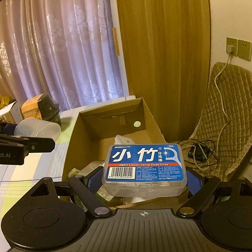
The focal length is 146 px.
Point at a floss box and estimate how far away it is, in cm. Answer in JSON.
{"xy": [145, 168], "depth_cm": 12.4}
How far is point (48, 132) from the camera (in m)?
0.16
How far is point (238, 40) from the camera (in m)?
0.45
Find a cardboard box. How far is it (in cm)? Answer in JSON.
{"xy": [73, 147], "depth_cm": 32.1}
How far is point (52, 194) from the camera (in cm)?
6.1
